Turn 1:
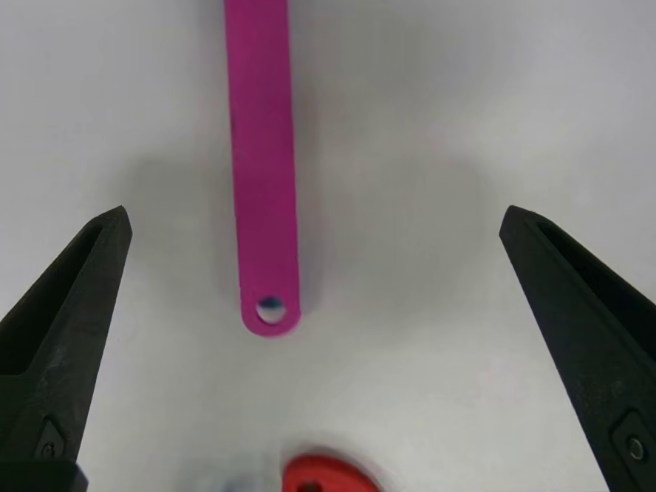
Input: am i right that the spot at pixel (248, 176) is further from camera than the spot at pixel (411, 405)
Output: nope
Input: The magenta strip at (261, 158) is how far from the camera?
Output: 14.9 cm
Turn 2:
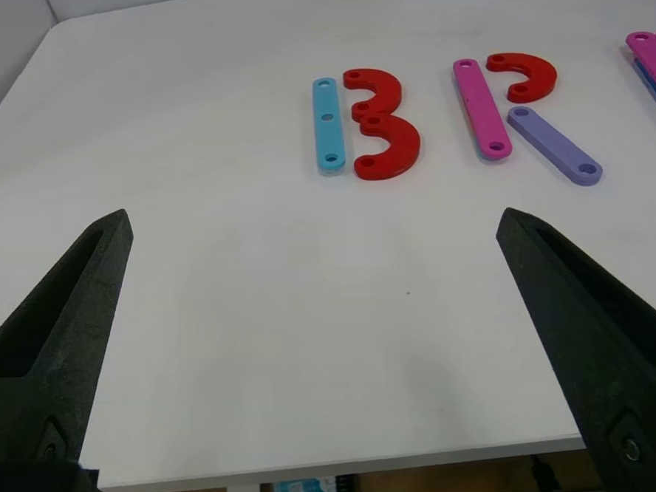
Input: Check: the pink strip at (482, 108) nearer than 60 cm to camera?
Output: yep
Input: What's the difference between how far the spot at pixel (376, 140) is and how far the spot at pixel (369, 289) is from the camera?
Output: 8.7 cm
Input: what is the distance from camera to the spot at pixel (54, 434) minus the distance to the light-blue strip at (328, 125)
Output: -28.3 cm
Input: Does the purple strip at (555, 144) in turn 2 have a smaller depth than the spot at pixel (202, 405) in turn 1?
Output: nope
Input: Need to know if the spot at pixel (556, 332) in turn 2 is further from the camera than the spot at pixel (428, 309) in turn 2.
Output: nope
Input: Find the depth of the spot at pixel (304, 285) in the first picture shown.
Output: 16.9 cm
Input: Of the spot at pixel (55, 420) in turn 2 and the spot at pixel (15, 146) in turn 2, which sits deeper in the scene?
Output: the spot at pixel (15, 146) in turn 2
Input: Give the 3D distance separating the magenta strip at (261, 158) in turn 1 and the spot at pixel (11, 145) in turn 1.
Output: 9.0 cm
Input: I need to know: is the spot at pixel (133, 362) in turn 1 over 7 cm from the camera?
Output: yep
